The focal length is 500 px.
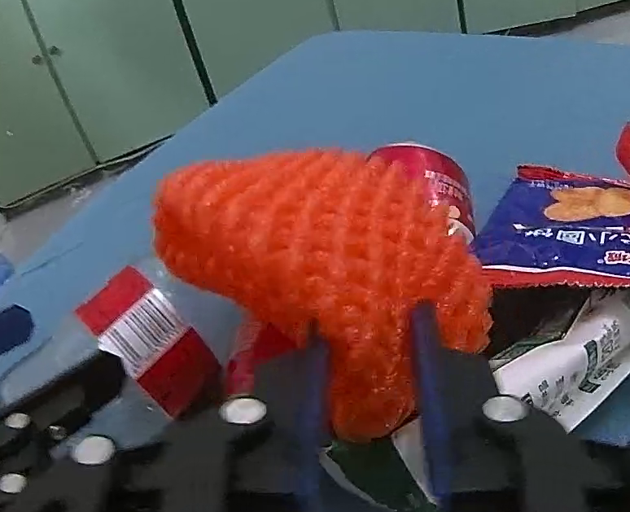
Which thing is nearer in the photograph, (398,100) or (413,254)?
(413,254)

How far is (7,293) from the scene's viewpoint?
1.030 ft

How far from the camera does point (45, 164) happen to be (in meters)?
1.476

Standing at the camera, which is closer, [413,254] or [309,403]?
[309,403]

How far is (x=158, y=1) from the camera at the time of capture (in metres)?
1.247

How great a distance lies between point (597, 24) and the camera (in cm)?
153.5

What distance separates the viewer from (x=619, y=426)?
0.485ft

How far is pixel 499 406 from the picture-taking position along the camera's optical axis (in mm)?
79

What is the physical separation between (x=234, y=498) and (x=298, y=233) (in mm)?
72

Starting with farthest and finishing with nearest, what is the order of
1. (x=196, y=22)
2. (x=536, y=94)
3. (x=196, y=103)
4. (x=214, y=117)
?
(x=196, y=103), (x=196, y=22), (x=214, y=117), (x=536, y=94)

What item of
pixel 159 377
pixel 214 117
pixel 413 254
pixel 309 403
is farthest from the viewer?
pixel 214 117

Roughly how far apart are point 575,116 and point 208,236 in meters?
0.266

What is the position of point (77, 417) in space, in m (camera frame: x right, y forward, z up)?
(-0.072, 0.134, -0.050)

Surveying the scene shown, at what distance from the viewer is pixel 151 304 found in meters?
0.173

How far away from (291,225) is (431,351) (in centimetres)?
5.0

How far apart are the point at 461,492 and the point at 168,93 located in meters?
1.539

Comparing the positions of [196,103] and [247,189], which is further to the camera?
[196,103]

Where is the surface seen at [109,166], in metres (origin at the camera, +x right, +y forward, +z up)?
(-0.690, 1.550, 0.277)

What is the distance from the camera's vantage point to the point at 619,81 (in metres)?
0.305

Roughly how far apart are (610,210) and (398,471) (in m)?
0.143

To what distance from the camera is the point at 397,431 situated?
0.123 meters

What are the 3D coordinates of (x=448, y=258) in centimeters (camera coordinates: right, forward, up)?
(3.5, 13.0, -0.1)

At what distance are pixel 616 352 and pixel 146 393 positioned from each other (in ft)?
0.520
